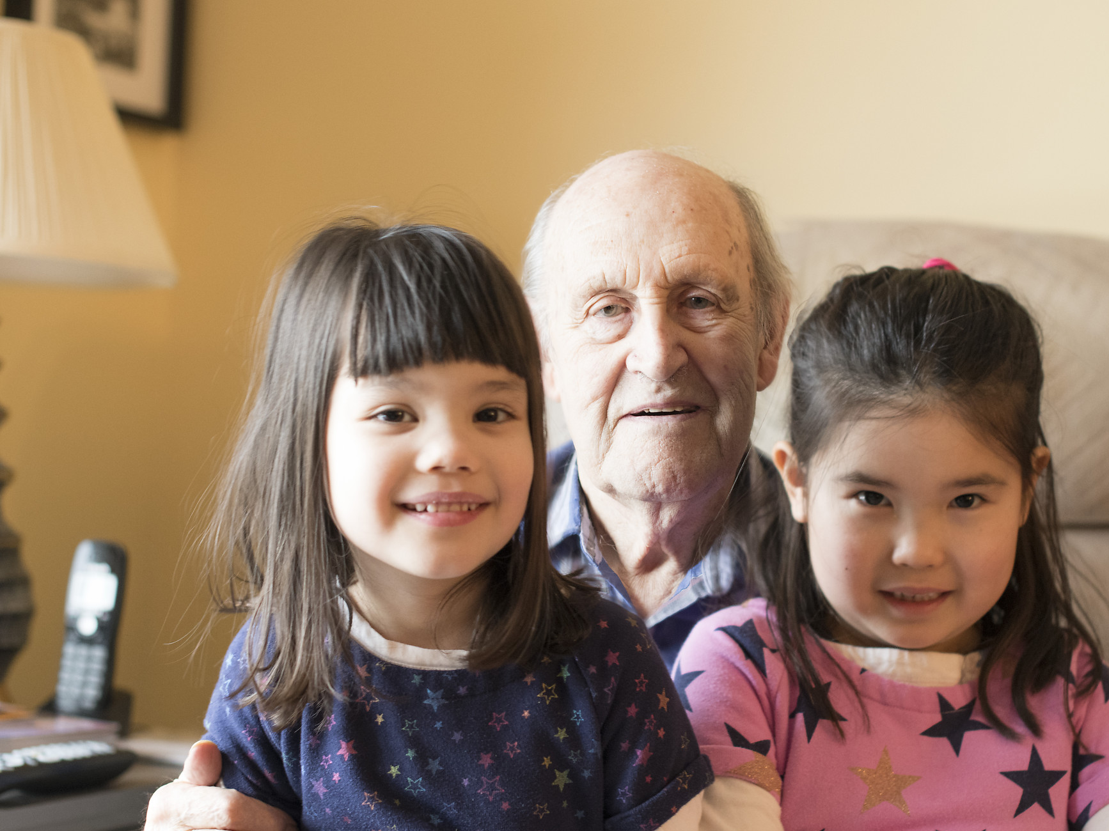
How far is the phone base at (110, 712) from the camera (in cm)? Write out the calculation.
Edge pixels: (38, 706), (129, 733)
Physical span across the line of sight ≈ 15.7 cm
Apparent span = √((129 − 38)² + (733 − 706)²) = 95 px
Focal length ≈ 1090 px
Depth = focal length × physical span ÷ apparent span = 1090 × 15.7 ÷ 95 = 180.1 cm
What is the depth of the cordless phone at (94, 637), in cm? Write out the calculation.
Edge pixels: (117, 543), (86, 717)
Physical span across the line of sight ≈ 28.8 cm
Apparent span = √((117 − 86)² + (717 − 543)²) = 177 px
Depth = focal length × physical span ÷ apparent span = 1090 × 28.8 ÷ 177 = 177.4 cm
